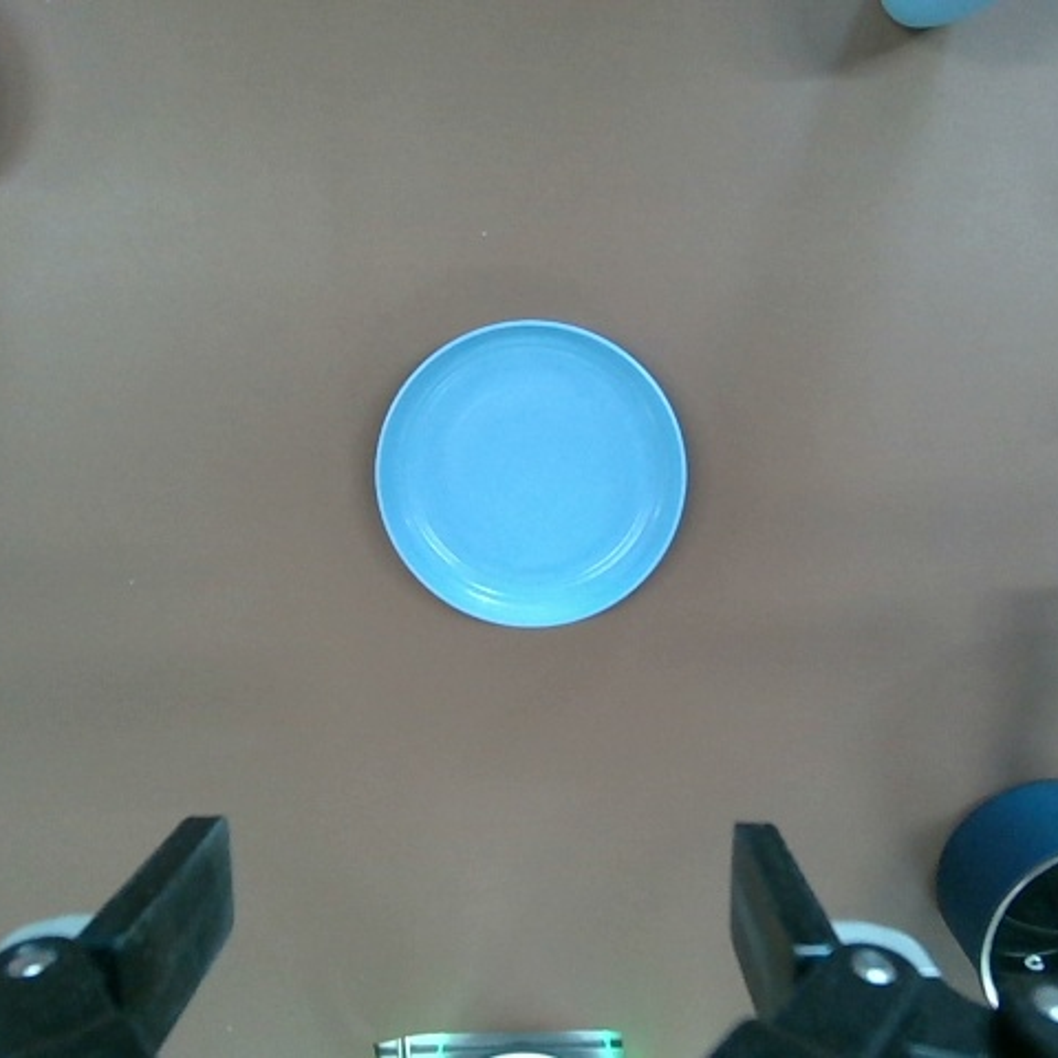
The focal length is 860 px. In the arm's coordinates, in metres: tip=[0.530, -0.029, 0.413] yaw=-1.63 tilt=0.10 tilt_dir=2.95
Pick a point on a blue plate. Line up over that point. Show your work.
Blue plate: at (530, 477)
Going straight down, the gripper lands at: (530, 492)
Gap right in the image ≈ -0.001 m
Gap up in the image ≈ 0.010 m
Image right, in the arm's axes = (cos(yaw), sin(yaw)) = (cos(-1.63), sin(-1.63)) = (-0.059, -0.998)
Image up, in the arm's axes = (-sin(yaw), cos(yaw)) = (0.998, -0.059)
Move = gap right × image right + gap up × image up = -0.001 × (-0.059, -0.998) + 0.010 × (0.998, -0.059) = (0.010, 0.000) m
Goal = tip + move = (0.530, -0.029) + (0.010, 0.000) = (0.540, -0.029) m
Distance to move = √(0.010² + 0.000²) = 0.010 m
Lined up before moving (within 0.02 m)? 0.010 < 0.02, so yes
